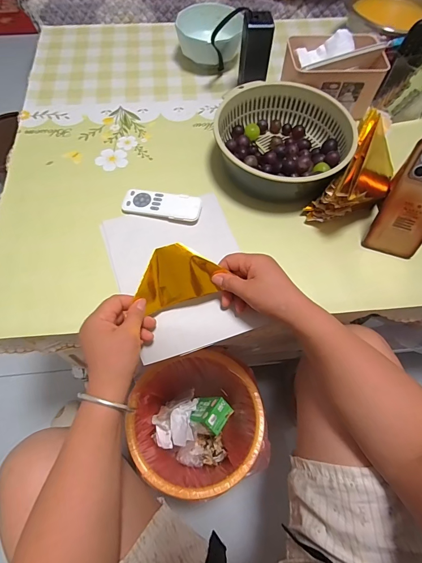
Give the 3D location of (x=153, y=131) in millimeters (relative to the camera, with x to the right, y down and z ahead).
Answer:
(-111, -289, 624)

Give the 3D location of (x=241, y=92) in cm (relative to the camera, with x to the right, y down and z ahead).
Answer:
(5.2, -32.3, 55.4)

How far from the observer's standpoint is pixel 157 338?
1.459 ft

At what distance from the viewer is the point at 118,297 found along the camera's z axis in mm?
406

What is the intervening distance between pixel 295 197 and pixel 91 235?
1.102ft

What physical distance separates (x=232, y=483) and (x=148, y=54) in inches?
35.18

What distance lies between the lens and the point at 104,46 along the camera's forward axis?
0.740 meters

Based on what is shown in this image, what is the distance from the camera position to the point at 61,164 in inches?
22.80

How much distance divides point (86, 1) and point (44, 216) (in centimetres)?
100.1

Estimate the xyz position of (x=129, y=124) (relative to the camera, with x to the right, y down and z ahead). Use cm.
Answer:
(-15.9, -30.5, 63.0)

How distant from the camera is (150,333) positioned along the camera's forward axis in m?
0.430

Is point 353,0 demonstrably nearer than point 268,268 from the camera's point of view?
No

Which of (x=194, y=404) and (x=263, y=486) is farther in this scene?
(x=263, y=486)

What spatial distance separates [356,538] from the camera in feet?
1.239

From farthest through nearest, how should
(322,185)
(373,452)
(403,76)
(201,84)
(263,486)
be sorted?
(263,486)
(201,84)
(403,76)
(322,185)
(373,452)

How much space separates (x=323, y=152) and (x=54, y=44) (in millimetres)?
660

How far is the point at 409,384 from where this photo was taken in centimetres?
35.6

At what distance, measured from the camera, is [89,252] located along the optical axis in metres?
0.494

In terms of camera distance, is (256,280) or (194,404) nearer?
(256,280)

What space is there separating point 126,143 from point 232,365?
46.9 centimetres

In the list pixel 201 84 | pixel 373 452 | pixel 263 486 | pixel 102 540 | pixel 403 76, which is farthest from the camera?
pixel 263 486

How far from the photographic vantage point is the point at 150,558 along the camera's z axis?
36.8cm

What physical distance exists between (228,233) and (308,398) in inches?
10.63
